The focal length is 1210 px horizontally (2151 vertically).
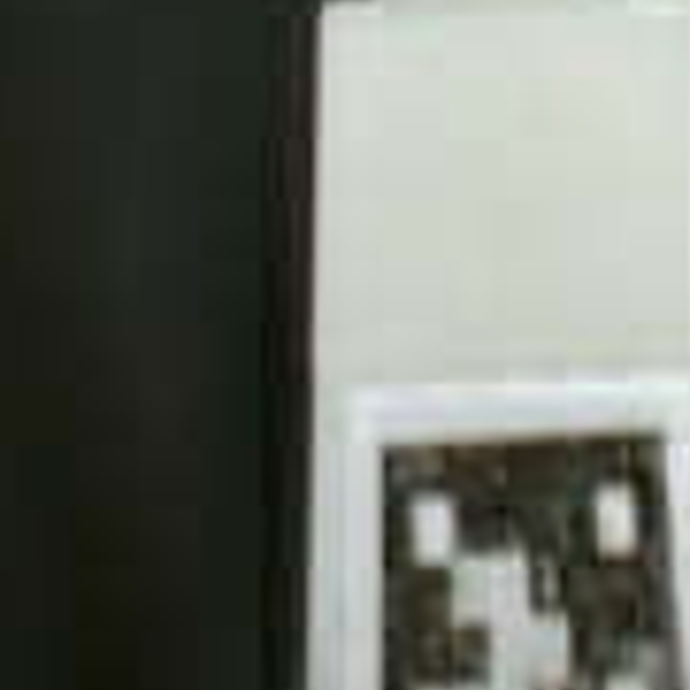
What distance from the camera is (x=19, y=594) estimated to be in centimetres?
15.4

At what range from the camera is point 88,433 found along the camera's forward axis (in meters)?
0.157

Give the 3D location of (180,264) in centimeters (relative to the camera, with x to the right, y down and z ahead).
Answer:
(-2.1, -0.6, 16.0)

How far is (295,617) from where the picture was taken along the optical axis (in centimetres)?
15.2

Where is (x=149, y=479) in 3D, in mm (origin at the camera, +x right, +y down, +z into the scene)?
(-24, 9, 155)

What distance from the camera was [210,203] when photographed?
0.527ft

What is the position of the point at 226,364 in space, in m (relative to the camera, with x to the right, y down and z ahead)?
(-0.015, 0.001, 0.157)

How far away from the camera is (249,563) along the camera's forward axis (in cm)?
15.3

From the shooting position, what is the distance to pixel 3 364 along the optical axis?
0.521ft

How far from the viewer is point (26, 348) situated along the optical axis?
0.522ft

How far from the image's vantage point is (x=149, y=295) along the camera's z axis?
15.9cm

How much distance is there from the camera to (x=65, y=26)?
0.166 meters
